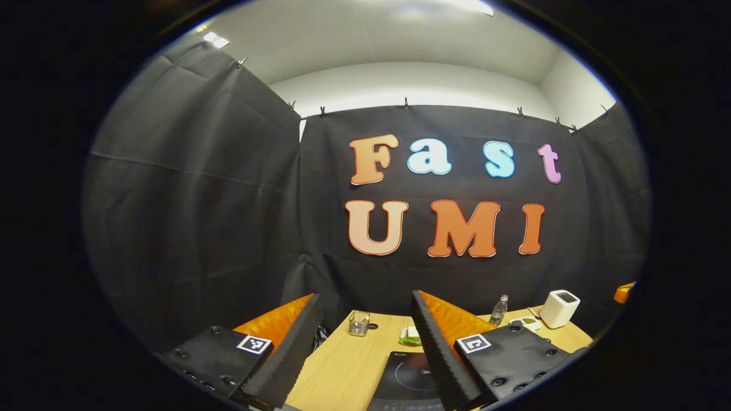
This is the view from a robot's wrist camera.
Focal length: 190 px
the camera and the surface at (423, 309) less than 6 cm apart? no
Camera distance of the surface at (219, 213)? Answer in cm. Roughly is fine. 51 cm
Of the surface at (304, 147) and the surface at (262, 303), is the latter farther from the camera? no
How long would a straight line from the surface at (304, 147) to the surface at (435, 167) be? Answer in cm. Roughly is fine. 73 cm
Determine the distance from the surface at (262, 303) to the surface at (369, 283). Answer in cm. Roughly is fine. 52 cm
